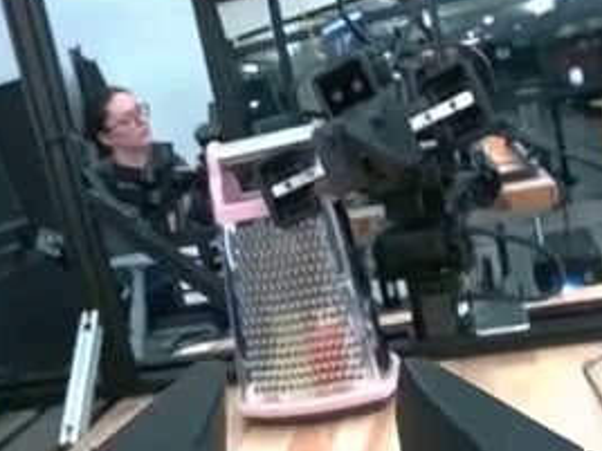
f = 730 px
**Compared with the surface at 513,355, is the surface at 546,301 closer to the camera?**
no

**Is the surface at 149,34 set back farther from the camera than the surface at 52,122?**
yes

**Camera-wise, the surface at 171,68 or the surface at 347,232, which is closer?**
the surface at 347,232

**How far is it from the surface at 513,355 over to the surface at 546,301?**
around 6.0 inches

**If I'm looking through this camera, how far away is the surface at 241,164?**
around 25.9 inches

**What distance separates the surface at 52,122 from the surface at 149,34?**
around 113.1 inches

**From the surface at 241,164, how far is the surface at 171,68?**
around 116.9 inches

